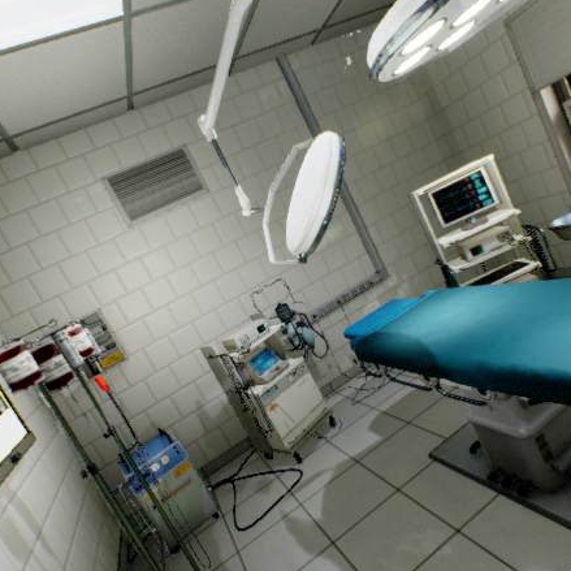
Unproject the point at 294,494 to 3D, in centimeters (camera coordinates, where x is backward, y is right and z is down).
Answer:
(-293, 7, 151)

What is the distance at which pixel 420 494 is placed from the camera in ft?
7.75

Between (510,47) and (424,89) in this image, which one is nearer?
(510,47)

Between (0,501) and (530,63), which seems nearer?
(0,501)

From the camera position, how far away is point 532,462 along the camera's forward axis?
1.93 m

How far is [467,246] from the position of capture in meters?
3.08

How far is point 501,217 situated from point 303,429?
218cm

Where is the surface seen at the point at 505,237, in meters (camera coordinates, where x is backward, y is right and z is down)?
(-3.04, 1.59, -0.34)

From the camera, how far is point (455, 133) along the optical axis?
4644 millimetres

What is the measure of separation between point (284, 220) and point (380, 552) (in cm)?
302

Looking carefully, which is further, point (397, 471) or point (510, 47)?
point (510, 47)

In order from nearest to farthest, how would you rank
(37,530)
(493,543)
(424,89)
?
(493,543)
(37,530)
(424,89)

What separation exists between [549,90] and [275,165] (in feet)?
8.24

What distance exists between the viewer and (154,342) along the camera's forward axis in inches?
149

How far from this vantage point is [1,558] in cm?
176

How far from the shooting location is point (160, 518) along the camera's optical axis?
2830mm

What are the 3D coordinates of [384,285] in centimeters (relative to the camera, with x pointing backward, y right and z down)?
(-463, 110, 1)

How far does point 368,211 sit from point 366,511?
122 inches

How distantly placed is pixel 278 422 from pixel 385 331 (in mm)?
1302

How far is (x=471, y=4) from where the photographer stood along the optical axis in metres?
1.16

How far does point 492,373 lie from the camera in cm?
159

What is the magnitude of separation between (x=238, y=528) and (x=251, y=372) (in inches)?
44.7

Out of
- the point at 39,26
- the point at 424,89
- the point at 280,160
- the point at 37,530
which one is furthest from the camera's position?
the point at 424,89
